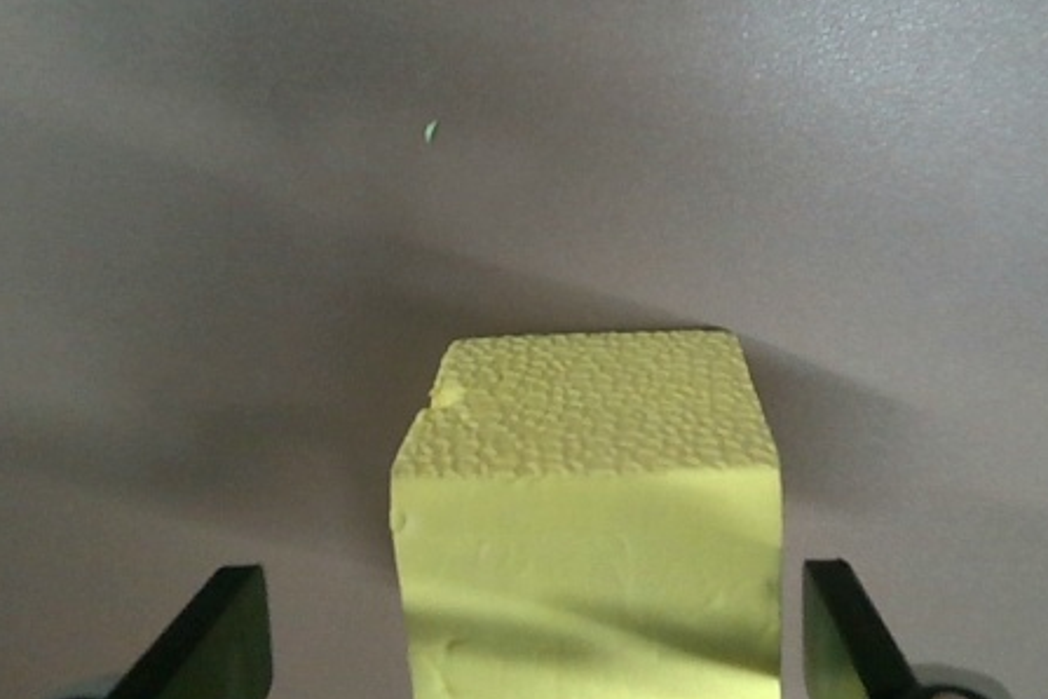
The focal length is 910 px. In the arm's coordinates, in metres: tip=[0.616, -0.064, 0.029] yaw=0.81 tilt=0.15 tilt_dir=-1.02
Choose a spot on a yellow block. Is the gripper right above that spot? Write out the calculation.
Yellow block: pixel (584, 580)
Where the gripper would land: (537, 573)
Gap right in the picture ~ 0.010 m
Gap up in the picture ~ 0.016 m
Picture right, in the arm's axes = (cos(yaw), sin(yaw)) = (cos(0.81), sin(0.81)) = (0.689, 0.724)
Picture up, in the arm's axes = (-sin(yaw), cos(yaw)) = (-0.724, 0.689)
Move = gap right * picture right + gap up * picture up = 0.010 * (0.689, 0.724) + 0.016 * (-0.724, 0.689) = (-0.005, 0.018) m
Target = tip + move = (0.616, -0.064) + (-0.005, 0.018) = (0.611, -0.046) m
Length of the move = sqrt((-0.005)**2 + 0.018**2) = 0.019 m
Lined up (within 0.02 m)? 0.019 < 0.02, so yes
